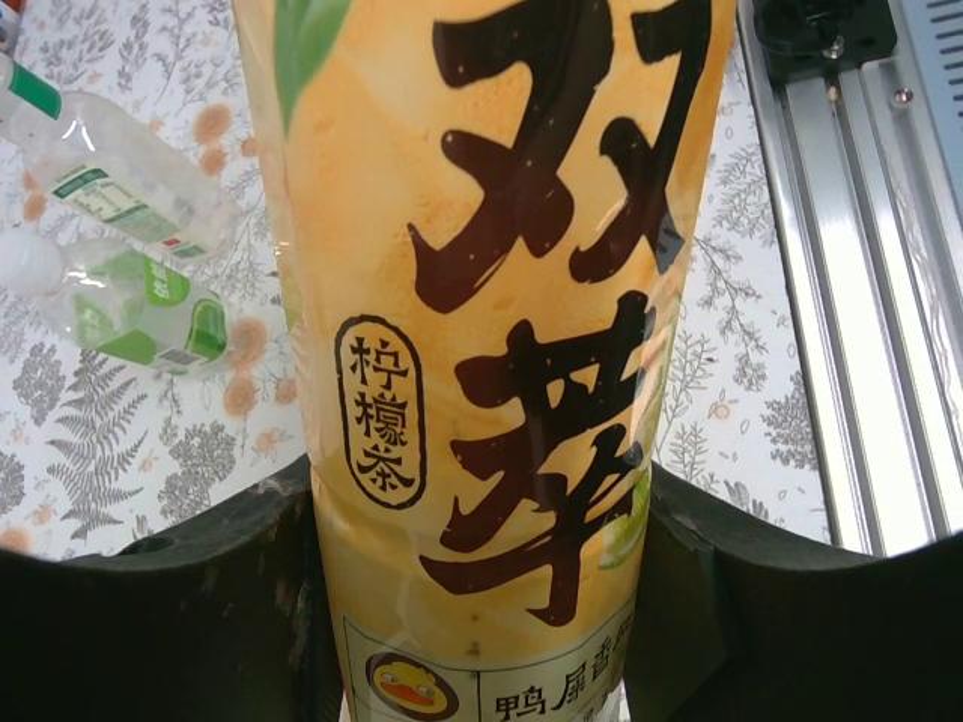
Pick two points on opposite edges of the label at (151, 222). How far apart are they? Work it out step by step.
Physical size ≈ 10.6 cm
Edge pixels: (63, 175), (205, 251)
Apparent size = √((205 − 63)² + (251 − 175)²) = 161 px
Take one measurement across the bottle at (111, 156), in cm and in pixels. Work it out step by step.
Physical size ≈ 7.1 cm
Edge pixels: (81, 211), (133, 118)
Apparent size = √((133 − 81)² + (211 − 118)²) = 107 px
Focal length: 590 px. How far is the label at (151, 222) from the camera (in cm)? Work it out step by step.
Distance = focal length × physical size ÷ apparent size = 590 × 10.6 ÷ 161 = 38.8 cm
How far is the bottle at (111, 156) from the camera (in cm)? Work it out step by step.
Distance = focal length × physical size ÷ apparent size = 590 × 7.1 ÷ 107 = 39.1 cm
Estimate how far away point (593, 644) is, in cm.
9.0
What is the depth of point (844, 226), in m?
0.340
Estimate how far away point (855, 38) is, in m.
0.355
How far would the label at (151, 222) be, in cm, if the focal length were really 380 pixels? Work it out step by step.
Distance = focal length × physical size ÷ apparent size = 380 × 10.6 ÷ 161 = 25.0 cm
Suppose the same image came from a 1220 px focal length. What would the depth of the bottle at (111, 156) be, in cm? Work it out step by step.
Distance = focal length × physical size ÷ apparent size = 1220 × 7.1 ÷ 107 = 81.0 cm
